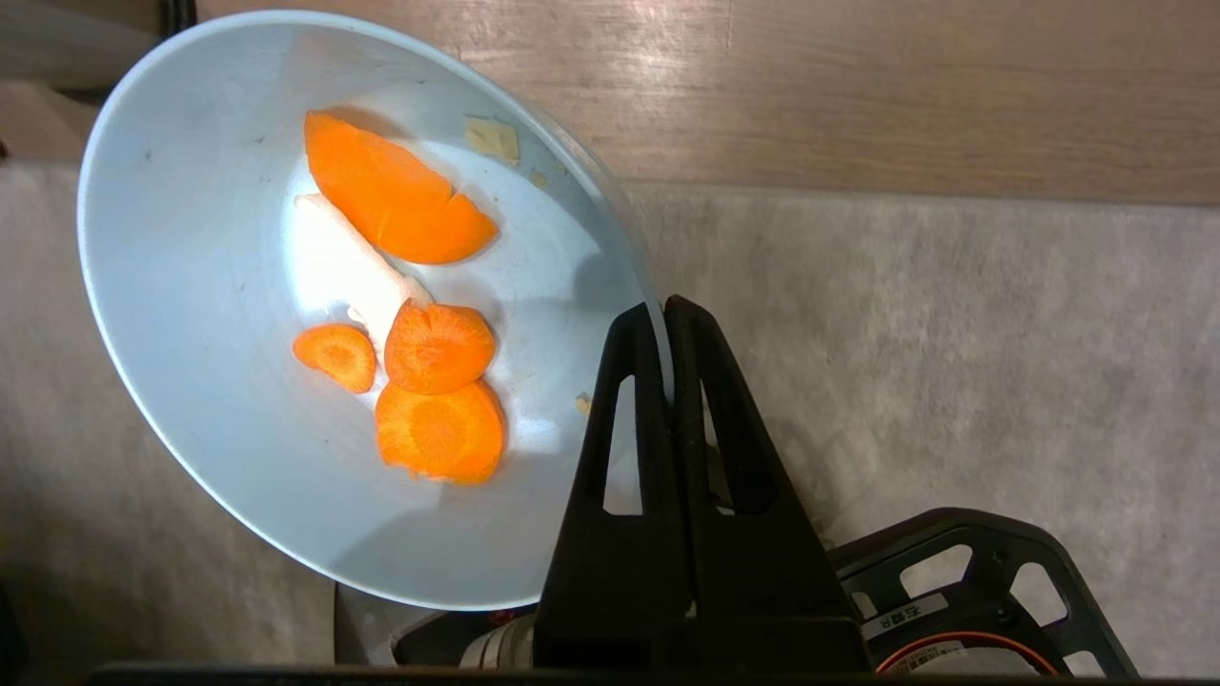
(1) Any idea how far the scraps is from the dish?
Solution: 0.047 m.
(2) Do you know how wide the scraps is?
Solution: 0.025 m.
